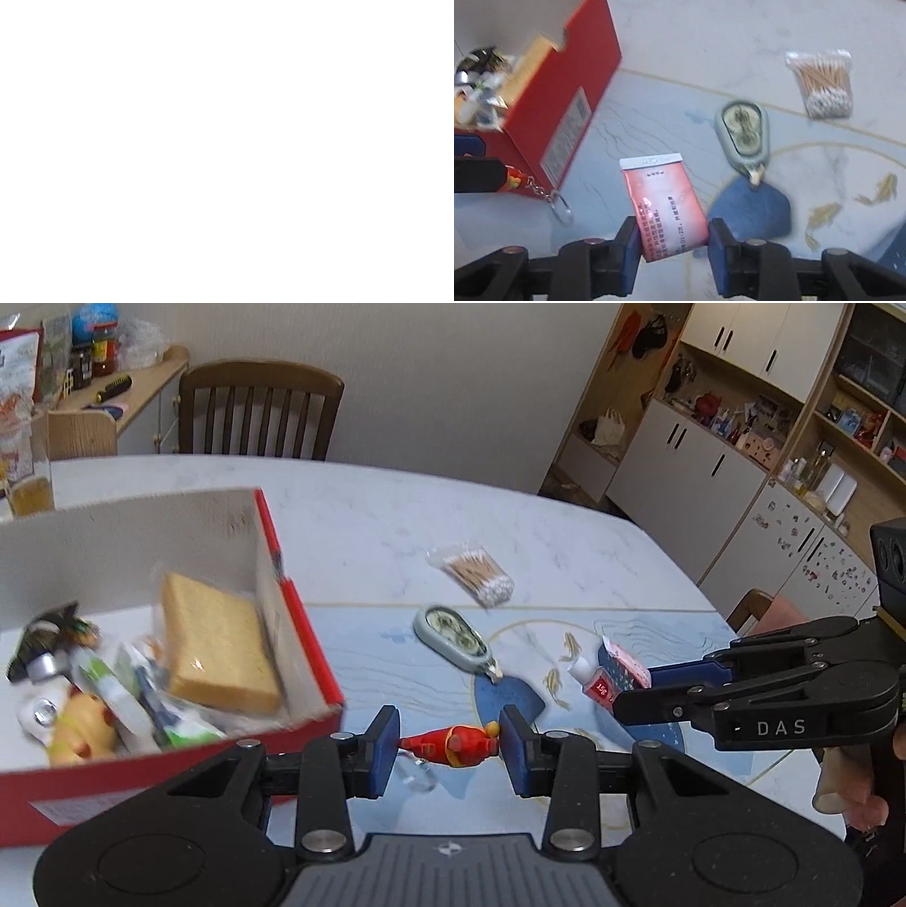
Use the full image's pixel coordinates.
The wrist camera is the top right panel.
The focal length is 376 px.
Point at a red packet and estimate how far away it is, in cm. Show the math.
Location: (666, 202)
Edges: (634, 211), (695, 194)
Apparent size = √((695 - 634)² + (211 - 194)²) = 63 px
Real size ≈ 2.5 cm
Distance = focal length · real size / apparent size = 376 · 2.5 / 63 = 14.9 cm
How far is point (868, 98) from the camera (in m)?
0.368
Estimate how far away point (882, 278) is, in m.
0.073
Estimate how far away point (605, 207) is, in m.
0.323
